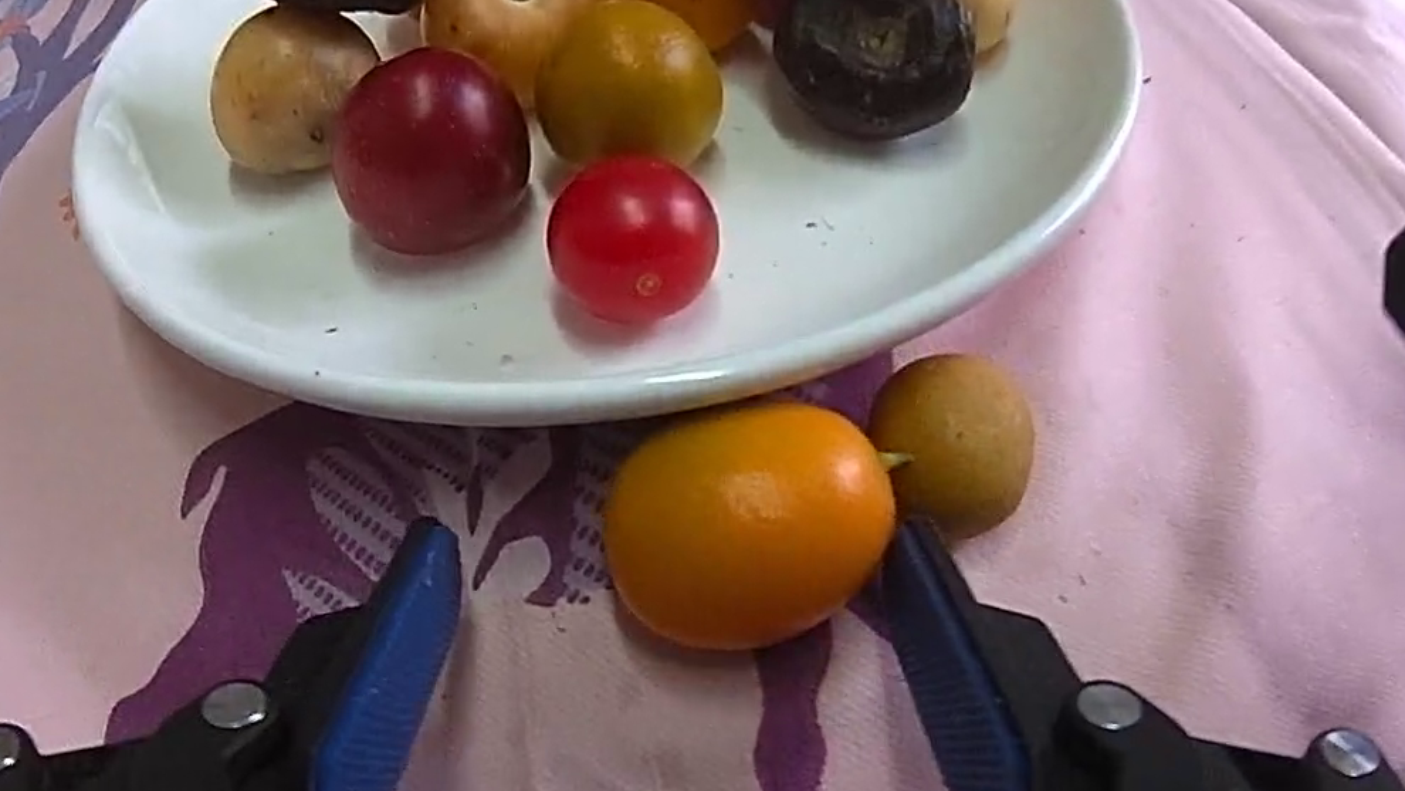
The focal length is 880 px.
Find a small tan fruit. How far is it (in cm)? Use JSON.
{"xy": [950, 439], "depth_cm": 12.1}
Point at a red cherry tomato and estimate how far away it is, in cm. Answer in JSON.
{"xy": [633, 237], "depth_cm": 13.9}
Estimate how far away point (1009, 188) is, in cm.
16.2
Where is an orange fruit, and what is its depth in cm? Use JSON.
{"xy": [748, 526], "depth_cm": 10.6}
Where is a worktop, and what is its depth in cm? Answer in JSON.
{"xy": [1248, 521], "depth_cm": 12.8}
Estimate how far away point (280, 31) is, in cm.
16.8
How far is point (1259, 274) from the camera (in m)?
0.163
